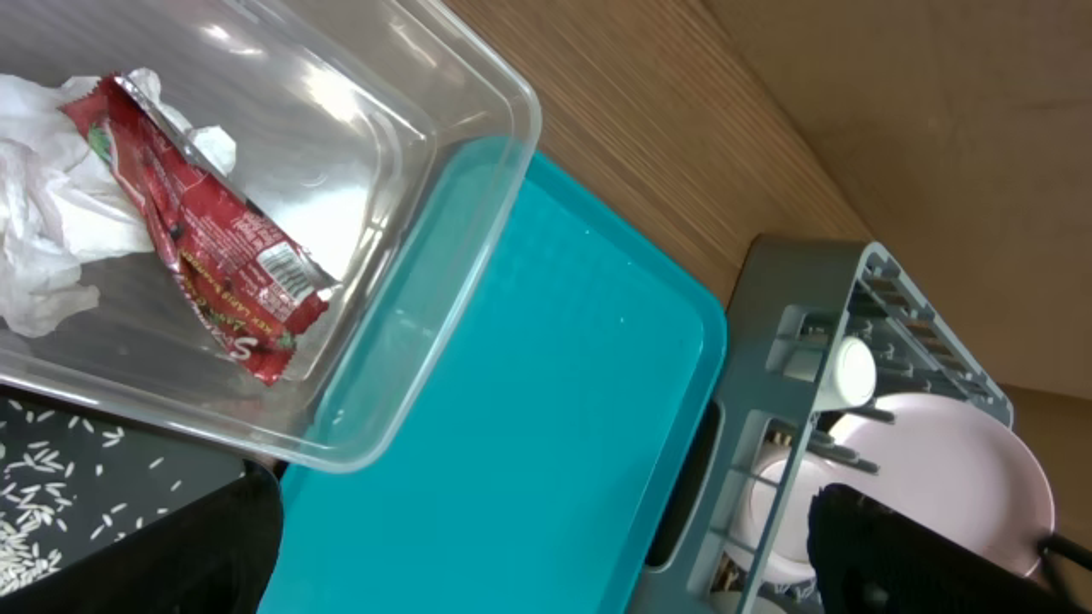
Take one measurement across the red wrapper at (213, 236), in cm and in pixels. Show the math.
Real size ~ 12.8 cm
Opposite edges: (96, 89), (294, 337)
Size in the image = sqrt((294 - 96)**2 + (337 - 89)**2) = 317 px
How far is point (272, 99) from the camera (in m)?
0.279
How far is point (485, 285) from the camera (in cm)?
36.2
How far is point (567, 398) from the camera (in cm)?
41.1
